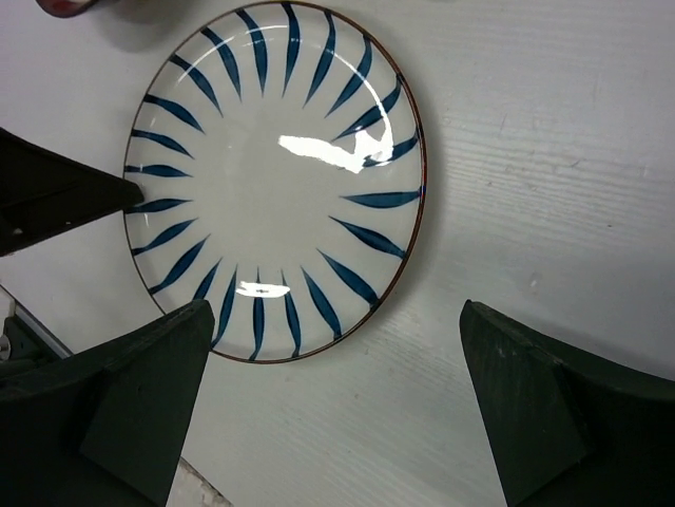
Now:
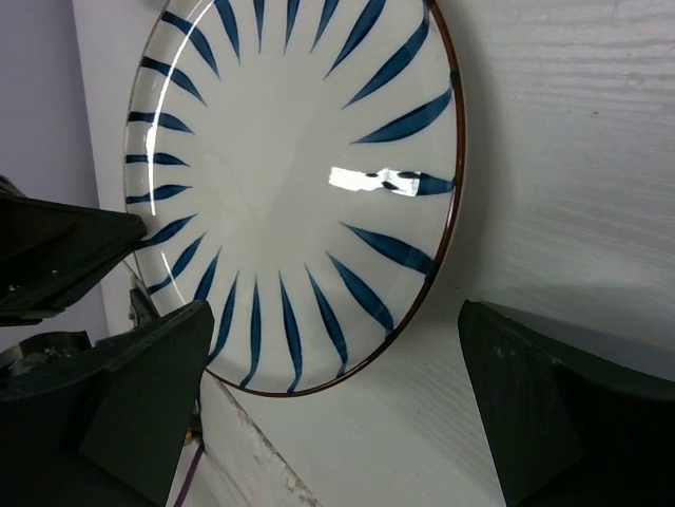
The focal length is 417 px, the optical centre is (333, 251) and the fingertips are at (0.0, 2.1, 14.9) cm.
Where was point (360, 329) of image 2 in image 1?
[314, 326]
